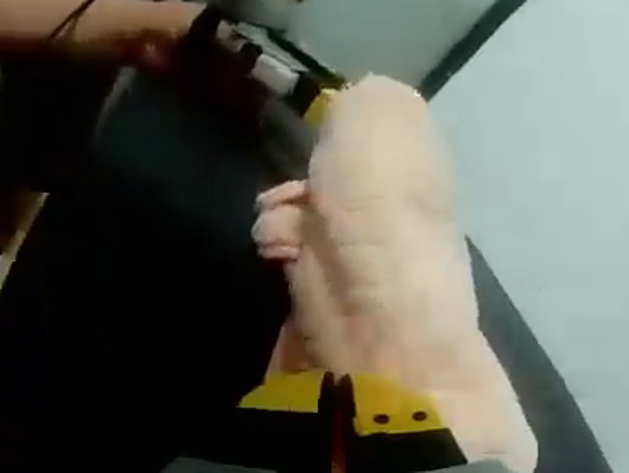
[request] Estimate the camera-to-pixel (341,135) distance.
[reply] ~145mm
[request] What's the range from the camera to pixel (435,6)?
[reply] ~853mm
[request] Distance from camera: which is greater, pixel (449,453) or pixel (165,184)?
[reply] pixel (165,184)
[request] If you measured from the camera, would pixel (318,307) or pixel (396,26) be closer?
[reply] pixel (318,307)
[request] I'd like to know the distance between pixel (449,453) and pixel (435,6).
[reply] ~1106mm
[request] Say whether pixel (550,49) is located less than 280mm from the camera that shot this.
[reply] no
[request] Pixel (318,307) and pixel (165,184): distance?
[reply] ~119mm
